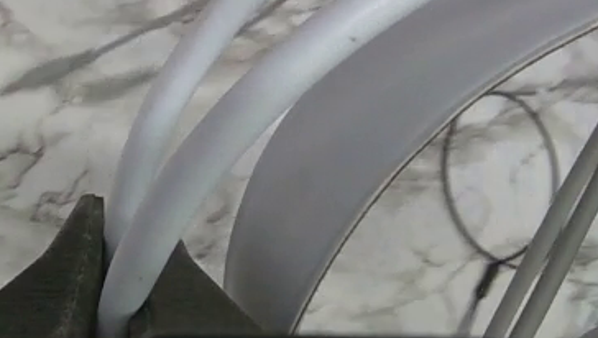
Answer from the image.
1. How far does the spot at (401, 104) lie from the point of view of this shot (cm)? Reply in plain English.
The spot at (401, 104) sits 11.0 cm from the camera.
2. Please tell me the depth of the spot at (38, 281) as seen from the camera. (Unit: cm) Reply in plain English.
The range from the camera to the spot at (38, 281) is 9.2 cm.
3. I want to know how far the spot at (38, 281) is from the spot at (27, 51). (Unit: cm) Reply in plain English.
The distance of the spot at (38, 281) from the spot at (27, 51) is about 24.8 cm.
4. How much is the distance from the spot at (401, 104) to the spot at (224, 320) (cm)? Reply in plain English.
The distance separating the spot at (401, 104) and the spot at (224, 320) is roughly 4.5 cm.
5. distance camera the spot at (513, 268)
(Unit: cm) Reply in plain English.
The image puts the spot at (513, 268) at a depth of 49.5 cm.
